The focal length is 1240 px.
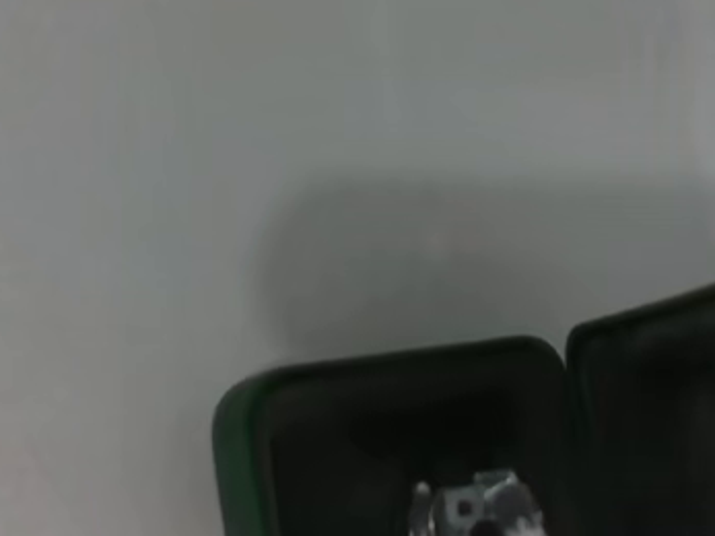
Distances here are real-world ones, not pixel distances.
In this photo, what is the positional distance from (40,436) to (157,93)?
64 millimetres

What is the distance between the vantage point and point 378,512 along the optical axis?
20.2 centimetres

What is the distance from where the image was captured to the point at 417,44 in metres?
0.244

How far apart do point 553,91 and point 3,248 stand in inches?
4.42

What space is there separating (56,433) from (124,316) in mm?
23

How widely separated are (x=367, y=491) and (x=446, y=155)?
7.2 centimetres

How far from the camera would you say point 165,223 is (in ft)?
0.724

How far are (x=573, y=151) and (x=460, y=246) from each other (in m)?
0.033

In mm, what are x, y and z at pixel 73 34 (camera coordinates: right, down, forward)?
(-50, -41, 222)

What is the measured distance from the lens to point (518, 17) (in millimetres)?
253

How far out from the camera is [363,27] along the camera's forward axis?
241mm

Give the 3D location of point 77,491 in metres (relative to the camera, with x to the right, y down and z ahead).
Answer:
(-0.046, 0.037, 0.207)

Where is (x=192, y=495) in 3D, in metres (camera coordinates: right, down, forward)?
(-0.028, 0.039, 0.213)

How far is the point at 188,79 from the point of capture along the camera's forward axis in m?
0.227

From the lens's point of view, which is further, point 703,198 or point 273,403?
point 703,198

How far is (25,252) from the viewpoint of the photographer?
0.212 meters

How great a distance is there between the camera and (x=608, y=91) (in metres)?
0.257

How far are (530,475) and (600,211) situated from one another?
6.4 centimetres

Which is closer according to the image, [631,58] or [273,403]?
[273,403]

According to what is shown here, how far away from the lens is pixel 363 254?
0.232 meters
